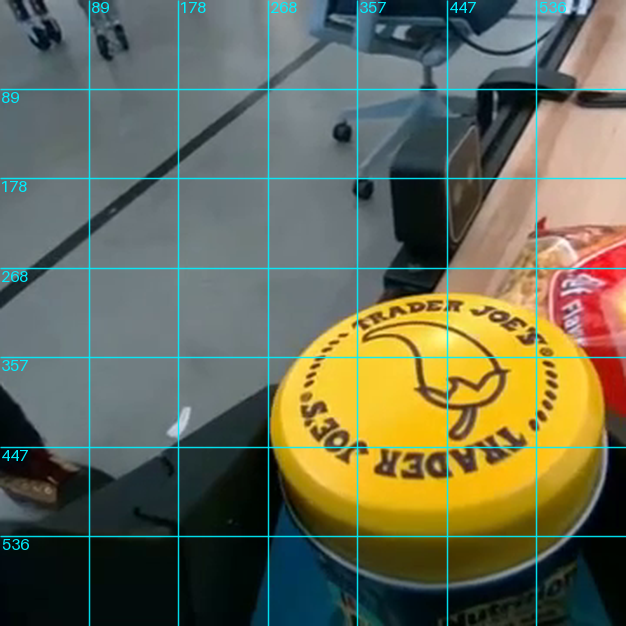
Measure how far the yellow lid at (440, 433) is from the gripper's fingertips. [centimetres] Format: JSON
{"value_cm": 3.8}

